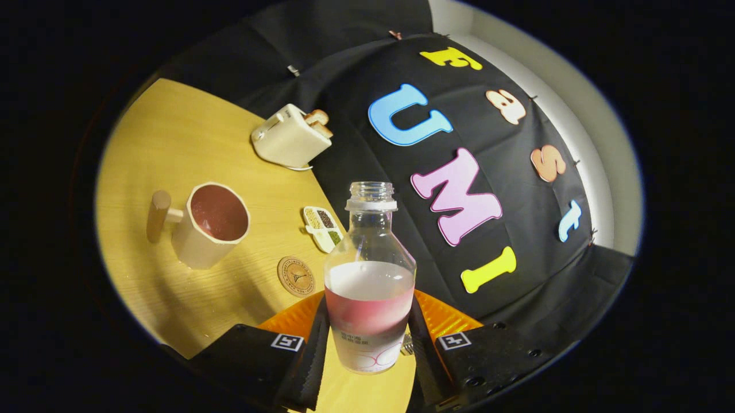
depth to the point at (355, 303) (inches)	3.7
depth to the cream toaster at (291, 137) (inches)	16.0
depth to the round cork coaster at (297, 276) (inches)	11.5
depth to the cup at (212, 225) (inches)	6.6
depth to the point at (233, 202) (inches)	6.4
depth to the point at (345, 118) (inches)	27.8
